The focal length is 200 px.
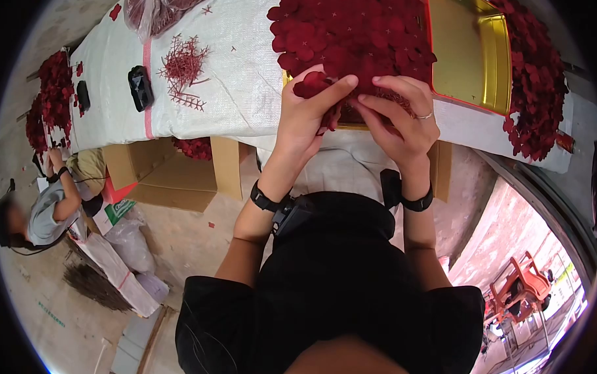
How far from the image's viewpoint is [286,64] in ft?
0.85

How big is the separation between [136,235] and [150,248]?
0.982 ft

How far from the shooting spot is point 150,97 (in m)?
0.33

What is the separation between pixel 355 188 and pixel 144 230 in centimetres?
194.5

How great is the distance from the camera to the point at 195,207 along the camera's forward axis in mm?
642

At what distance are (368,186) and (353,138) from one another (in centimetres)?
9.9

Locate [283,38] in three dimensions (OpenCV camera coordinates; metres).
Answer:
(-0.023, -0.219, 0.239)

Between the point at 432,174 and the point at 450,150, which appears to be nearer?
the point at 450,150

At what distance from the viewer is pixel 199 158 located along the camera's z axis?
3.072 ft

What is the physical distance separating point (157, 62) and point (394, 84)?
0.46 m

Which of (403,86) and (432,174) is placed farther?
(432,174)

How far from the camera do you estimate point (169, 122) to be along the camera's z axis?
0.36 m

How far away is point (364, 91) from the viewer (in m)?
0.19

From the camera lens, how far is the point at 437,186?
0.70 m

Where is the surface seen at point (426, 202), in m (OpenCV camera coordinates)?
(0.202, 0.025, 0.274)

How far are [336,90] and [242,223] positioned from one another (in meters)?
0.26

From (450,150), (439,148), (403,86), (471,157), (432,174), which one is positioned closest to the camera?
(403,86)

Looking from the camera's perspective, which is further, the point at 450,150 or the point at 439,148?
the point at 439,148

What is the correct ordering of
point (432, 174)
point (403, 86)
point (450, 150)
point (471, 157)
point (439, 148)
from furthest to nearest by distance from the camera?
point (471, 157), point (432, 174), point (439, 148), point (450, 150), point (403, 86)

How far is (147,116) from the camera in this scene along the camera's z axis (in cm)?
35.8

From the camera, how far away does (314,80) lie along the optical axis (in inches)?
7.66

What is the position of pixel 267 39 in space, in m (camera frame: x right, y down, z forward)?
(-0.055, -0.259, 0.283)

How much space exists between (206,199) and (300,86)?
609 millimetres
